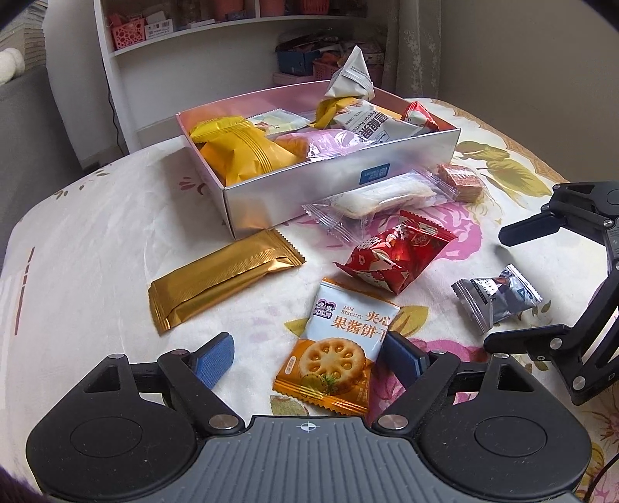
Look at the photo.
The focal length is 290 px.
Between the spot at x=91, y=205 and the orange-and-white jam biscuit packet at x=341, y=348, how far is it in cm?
29.3

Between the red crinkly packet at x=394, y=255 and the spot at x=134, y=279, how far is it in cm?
18.3

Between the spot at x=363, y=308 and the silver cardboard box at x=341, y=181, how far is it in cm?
10.7

